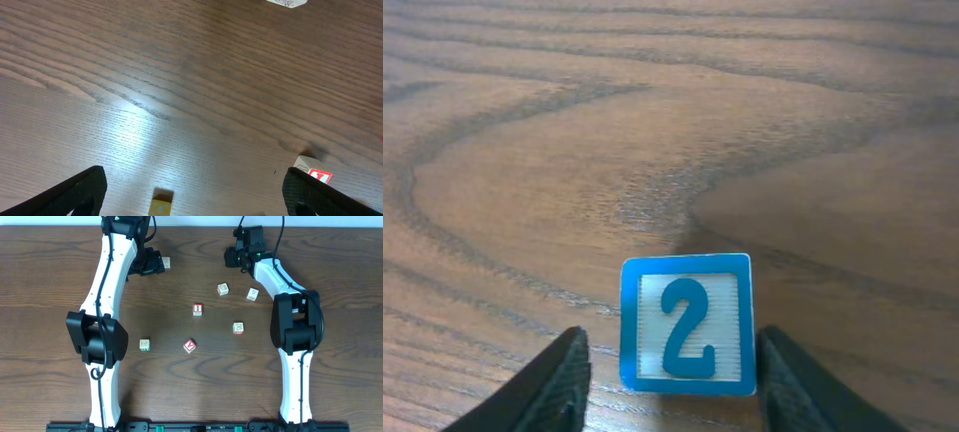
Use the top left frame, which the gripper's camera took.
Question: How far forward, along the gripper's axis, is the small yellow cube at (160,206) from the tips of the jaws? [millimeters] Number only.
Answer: 119

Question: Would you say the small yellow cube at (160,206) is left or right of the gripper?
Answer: left

